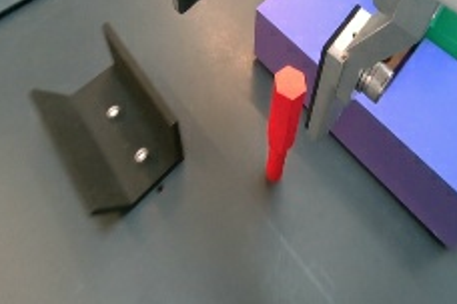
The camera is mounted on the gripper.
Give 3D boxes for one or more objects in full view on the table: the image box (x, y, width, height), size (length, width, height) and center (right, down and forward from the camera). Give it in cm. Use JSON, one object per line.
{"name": "red hexagonal peg", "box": [267, 66, 40, 116], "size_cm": [2.1, 1.9, 10.0], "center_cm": [4.2, -1.6, 24.9]}
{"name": "black metal bracket", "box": [32, 24, 152, 190], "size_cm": [11.8, 8.4, 4.8], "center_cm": [-11.1, -2.8, 28.6]}

